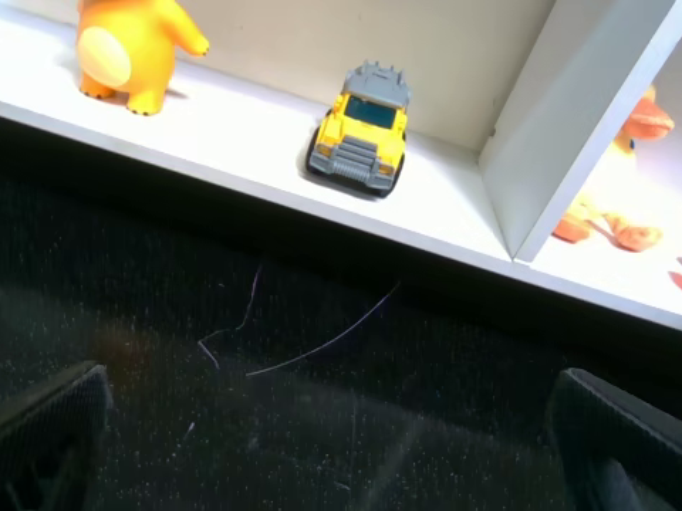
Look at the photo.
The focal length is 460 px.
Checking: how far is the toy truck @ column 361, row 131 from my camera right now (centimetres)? 29.5 cm
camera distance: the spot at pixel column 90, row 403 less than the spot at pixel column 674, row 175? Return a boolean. true
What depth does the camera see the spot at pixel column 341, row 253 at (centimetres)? 42.4 cm
